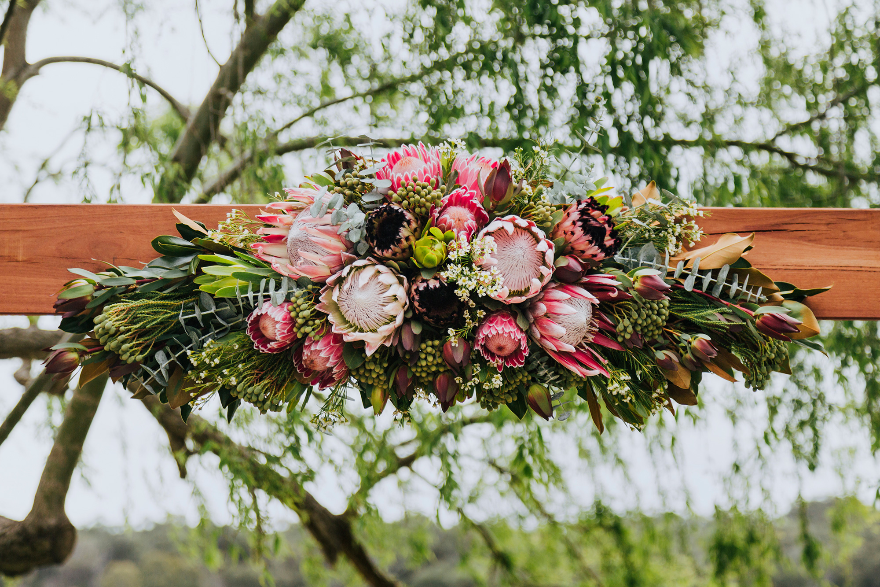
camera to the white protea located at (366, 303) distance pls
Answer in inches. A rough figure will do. 31 in
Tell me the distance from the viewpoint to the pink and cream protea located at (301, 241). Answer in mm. 836 mm
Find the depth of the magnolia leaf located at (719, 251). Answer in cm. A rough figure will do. 89 cm
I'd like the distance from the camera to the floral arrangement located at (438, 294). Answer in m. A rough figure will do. 0.81 m
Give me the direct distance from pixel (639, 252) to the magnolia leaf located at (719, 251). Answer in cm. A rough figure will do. 11 cm
